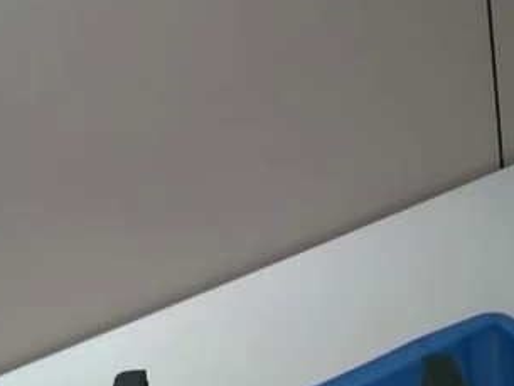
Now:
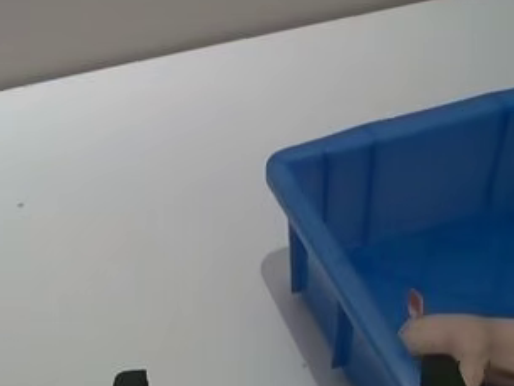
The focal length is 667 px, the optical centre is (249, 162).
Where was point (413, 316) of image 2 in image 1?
out of view
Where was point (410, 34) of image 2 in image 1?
[375, 252]
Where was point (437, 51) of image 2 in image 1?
[399, 267]
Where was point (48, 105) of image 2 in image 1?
[57, 375]
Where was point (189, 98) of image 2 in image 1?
[180, 351]
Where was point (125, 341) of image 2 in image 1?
out of view
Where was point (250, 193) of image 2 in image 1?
out of view
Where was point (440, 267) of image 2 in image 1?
out of view
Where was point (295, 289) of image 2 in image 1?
out of view
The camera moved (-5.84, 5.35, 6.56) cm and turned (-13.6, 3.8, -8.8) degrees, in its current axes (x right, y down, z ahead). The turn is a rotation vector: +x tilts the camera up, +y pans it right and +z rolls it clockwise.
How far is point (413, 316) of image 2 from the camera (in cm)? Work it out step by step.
Same point in image 1: out of view, so can't triangulate
Estimated depth ≈ 27.5 cm
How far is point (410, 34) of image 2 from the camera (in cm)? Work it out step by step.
Same point in image 1: (375, 252)
Lens distortion: small
Without the rotation = (375, 252) rotated by (13.6, -3.8, 8.8) degrees = (326, 108)
Parallax in x = 326 - 410 = -84 px
Pixels from centre = 326 - 249 = 77 px
Depth = (focal length * move right - pixels from centre * move ahead) / parallax = (667 * (-5.84) - 77 * 6.56) / (-84) = (-3895.28 - 505.12) / (-84) = -4400.4 / (-84) = 52.4 cm
